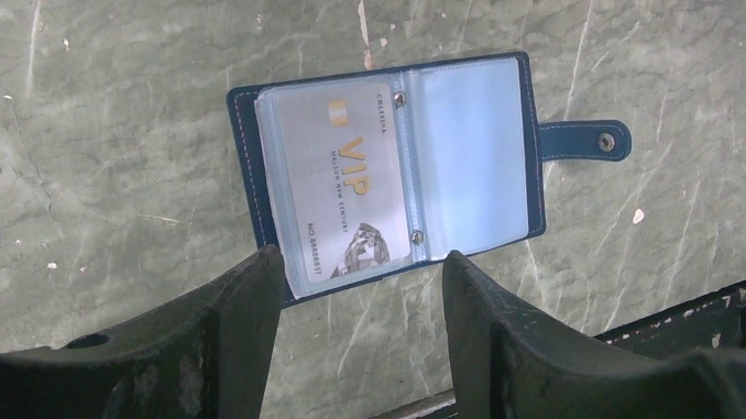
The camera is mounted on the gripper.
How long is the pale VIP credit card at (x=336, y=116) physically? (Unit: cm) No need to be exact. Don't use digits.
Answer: Nine centimetres
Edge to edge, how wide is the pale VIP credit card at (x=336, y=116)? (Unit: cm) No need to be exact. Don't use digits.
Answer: Five centimetres
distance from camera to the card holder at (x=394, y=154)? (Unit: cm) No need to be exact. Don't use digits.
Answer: Twenty-three centimetres
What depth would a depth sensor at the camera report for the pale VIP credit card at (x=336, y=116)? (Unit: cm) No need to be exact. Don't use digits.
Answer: Twenty-one centimetres
